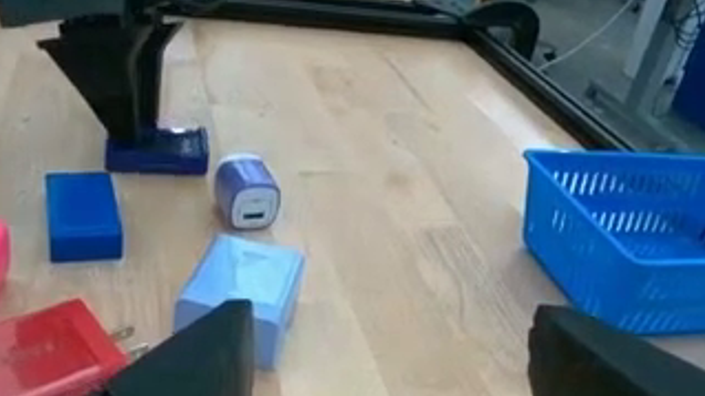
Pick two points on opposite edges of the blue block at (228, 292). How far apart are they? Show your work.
Real span ≈ 4.7 cm
Edge pixels: (189, 279), (292, 313)
Apparent span = √((292 − 189)² + (313 − 279)²) = 108 px
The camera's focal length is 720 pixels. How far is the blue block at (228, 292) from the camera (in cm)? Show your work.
Depth = focal length × real span / apparent span = 720 × 4.7 / 108 = 31.3 cm
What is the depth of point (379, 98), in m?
0.600
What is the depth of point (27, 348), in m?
0.259
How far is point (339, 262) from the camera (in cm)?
38.5
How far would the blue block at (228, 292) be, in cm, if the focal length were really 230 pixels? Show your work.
Depth = focal length × real span / apparent span = 230 × 4.7 / 108 = 10.0 cm
